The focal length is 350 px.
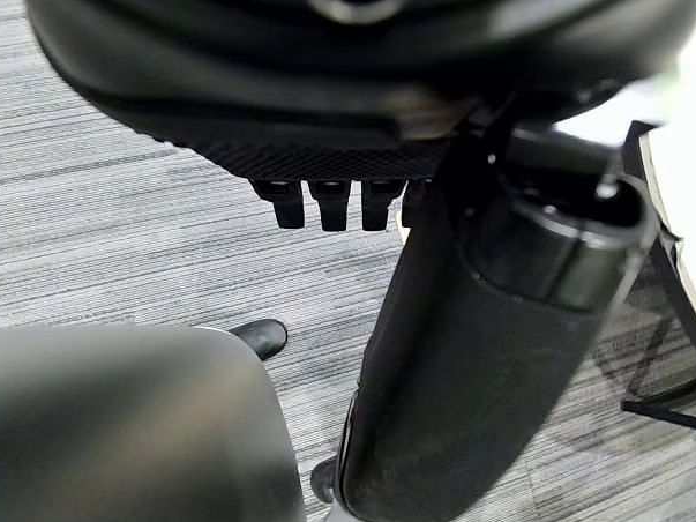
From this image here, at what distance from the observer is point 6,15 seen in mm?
624

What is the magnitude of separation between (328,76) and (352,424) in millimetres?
76

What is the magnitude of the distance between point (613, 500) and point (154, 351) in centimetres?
90.4

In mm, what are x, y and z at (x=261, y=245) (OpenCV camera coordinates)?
(-152, -27, 620)

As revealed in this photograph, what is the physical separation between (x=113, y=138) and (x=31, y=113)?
0.138 meters

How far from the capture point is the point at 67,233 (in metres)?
0.580

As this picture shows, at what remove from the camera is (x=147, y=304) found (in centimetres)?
58.0

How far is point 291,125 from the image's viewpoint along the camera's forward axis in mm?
55

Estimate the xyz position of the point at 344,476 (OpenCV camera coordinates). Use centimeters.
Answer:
(-0.1, 6.0, 9.7)

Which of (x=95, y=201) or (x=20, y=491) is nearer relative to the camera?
(x=20, y=491)

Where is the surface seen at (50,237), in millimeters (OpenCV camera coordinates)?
(-479, -38, 575)

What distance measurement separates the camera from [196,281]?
595 millimetres

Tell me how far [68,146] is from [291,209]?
66.0 centimetres

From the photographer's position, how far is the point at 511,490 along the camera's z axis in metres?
0.624

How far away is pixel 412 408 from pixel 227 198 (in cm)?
61.8

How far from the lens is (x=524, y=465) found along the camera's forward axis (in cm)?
63.5

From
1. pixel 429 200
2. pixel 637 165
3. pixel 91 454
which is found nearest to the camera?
pixel 429 200

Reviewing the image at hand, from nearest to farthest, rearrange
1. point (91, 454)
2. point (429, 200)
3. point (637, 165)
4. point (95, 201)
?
1. point (429, 200)
2. point (91, 454)
3. point (637, 165)
4. point (95, 201)

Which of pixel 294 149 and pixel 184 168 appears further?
pixel 184 168

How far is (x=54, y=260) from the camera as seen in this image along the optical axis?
0.571m

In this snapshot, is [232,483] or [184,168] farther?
[184,168]

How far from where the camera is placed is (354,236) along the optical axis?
647 mm

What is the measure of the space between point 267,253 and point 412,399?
57.7 cm
